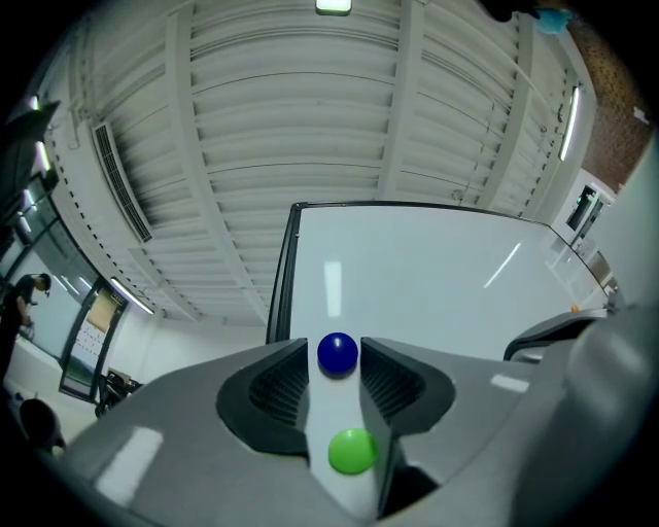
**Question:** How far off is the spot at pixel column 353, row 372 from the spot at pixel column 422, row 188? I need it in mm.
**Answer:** About 1797mm apart.

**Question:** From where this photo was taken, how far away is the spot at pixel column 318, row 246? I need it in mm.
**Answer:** 197mm.

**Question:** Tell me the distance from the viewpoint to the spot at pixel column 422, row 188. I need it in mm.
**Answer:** It's 1396mm away.

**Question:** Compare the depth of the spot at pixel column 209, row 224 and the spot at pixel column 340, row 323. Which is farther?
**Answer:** I'd go with the spot at pixel column 209, row 224.

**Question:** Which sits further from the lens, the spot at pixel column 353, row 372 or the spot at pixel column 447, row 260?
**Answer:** Farther: the spot at pixel column 447, row 260

